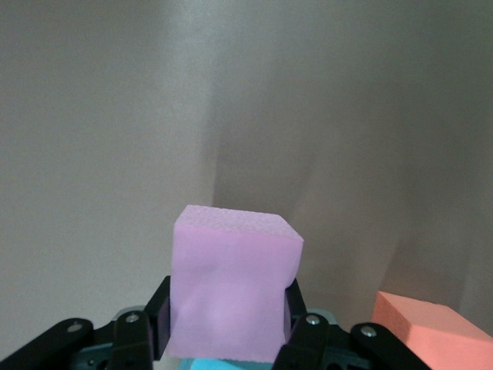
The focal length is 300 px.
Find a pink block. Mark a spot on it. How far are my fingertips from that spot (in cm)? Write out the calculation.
Where the fingertips would meet: at (230, 301), depth ≈ 16.4 cm
Pink block: at (235, 262), depth ≈ 13.1 cm
Forward = object depth − fingertip depth = 13.1 − 16.4 = -3.3 cm
Right of the fingertips ≈ 0.4 cm
Down from the fingertips ≈ -3.0 cm
Total distance = √(forward² + right² + down²) = √((-3.3)² + 0.4² + (-3.0)²) = 4.5 cm
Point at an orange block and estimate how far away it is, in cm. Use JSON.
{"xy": [444, 339], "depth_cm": 19.8}
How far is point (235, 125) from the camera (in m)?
0.236
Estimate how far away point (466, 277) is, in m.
0.256
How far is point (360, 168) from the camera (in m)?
0.244
